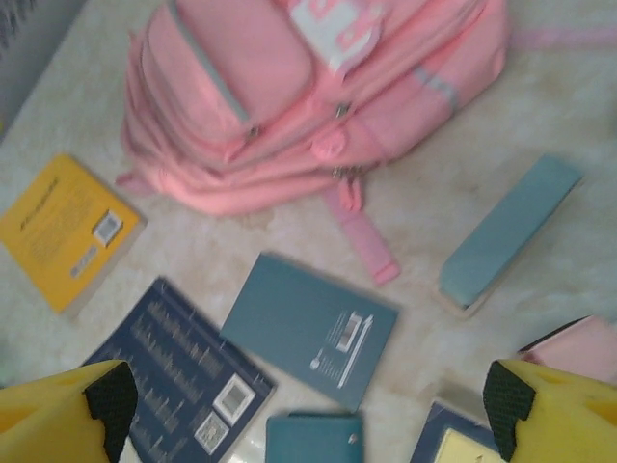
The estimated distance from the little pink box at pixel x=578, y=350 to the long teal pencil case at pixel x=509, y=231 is 8.9 cm.
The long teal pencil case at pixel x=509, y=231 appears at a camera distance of 27.9 cm.
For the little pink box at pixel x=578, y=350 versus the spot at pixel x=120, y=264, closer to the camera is the little pink box at pixel x=578, y=350.
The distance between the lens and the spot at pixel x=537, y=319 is 30.3 cm.
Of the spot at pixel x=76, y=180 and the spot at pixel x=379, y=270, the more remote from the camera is the spot at pixel x=76, y=180.
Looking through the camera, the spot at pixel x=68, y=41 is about 66.1 cm away.
